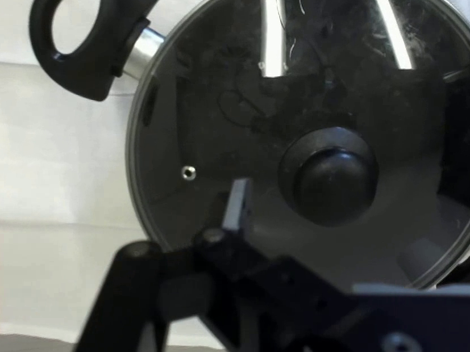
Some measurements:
> Rotating the image by a full turn, which half holds the round black knob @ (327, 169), right or left?
right
> If the photo were rotated 180 degrees, which side would the round black knob end up on, left or right?
left
> If detections are sorted by top-left-origin y in ascending order, which comes first, the lid or the round black knob?
the lid
